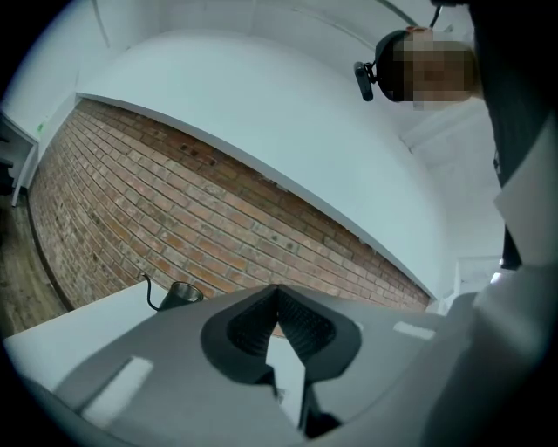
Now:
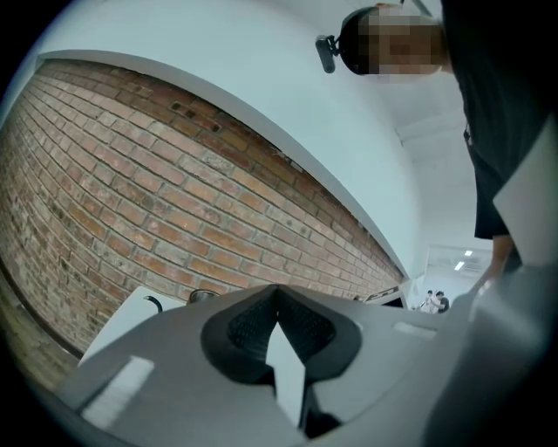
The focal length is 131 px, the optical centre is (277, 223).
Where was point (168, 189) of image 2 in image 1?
[176, 210]
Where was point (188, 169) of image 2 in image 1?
[191, 195]
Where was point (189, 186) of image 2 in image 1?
[191, 207]
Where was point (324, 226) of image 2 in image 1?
[315, 242]
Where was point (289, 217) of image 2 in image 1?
[274, 233]
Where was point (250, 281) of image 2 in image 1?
[236, 288]
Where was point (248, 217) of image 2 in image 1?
[235, 232]
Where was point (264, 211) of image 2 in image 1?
[250, 227]
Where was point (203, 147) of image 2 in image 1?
[203, 178]
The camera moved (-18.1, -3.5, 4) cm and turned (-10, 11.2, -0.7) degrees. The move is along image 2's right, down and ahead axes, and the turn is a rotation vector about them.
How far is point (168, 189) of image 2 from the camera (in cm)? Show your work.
Same point in image 1: (176, 210)
Lens distortion: too large to triangulate
Depth ≈ 34.1 cm
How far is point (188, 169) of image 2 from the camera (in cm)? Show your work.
Same point in image 1: (191, 195)
Lens distortion: too large to triangulate
Depth ≈ 36.8 cm
